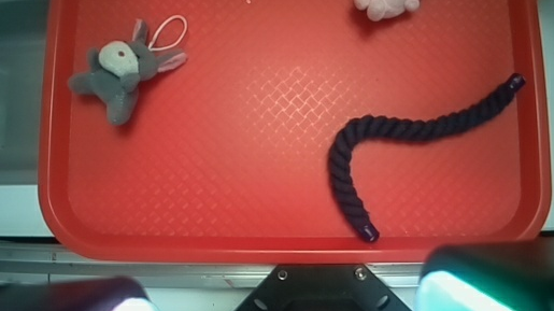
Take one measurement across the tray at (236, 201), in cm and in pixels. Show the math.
Physical size ≈ 40.9 cm
Opposite edges: (44, 86), (543, 86)
Apparent size = 543 - 44 = 499 px
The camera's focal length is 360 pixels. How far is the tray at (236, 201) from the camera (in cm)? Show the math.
Distance from the camera = focal length × physical size / apparent size = 360 × 40.9 / 499 = 29.5 cm
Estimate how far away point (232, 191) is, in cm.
28.7
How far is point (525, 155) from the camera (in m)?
0.288
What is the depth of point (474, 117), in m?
0.281
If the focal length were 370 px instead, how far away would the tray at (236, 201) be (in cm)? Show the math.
Distance from the camera = focal length × physical size / apparent size = 370 × 40.9 / 499 = 30.3 cm
